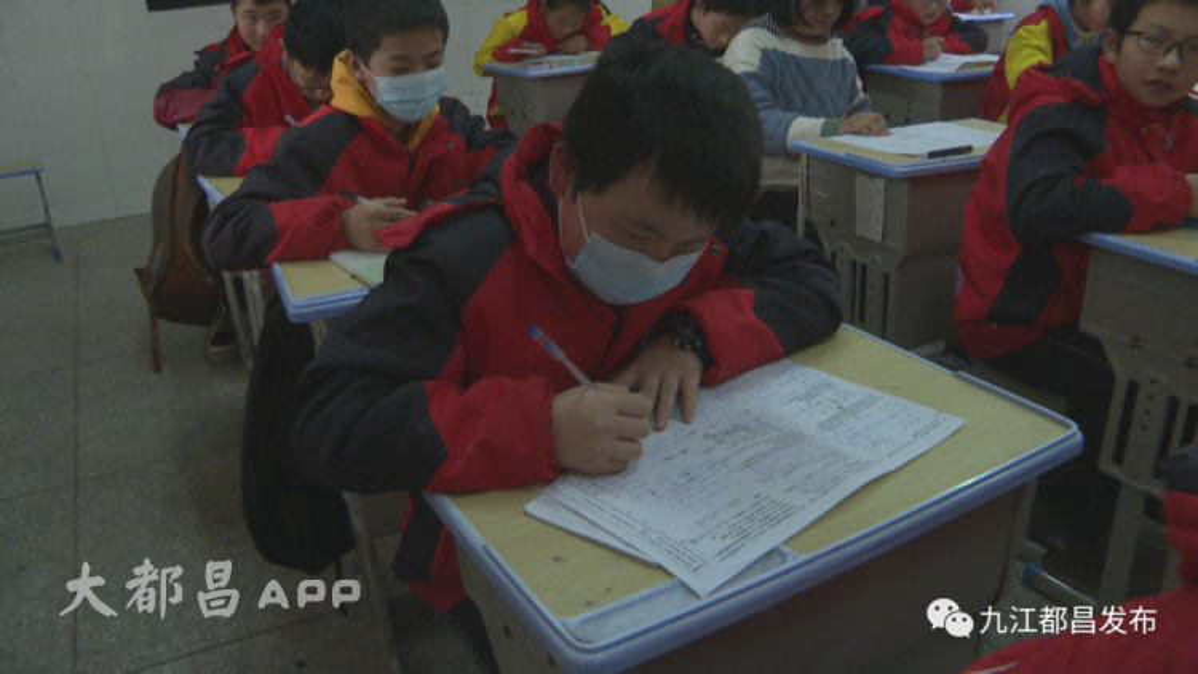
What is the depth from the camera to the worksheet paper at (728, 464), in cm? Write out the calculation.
Edges: (543, 498), (962, 422)
Real span across the view ≈ 40.4 cm
Span in pixels = √((962 - 543)² + (498 - 422)²) = 426 px
Focal length ≈ 860 px
Depth = focal length · real span / span in pixels = 860 · 40.4 / 426 = 81.6 cm
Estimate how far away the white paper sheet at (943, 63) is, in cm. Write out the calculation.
Edges: (900, 66), (991, 66)
Real span across the view ≈ 36.7 cm
Span in pixels = 991 - 900 = 91 px
Depth = focal length · real span / span in pixels = 860 · 36.7 / 91 = 346.8 cm
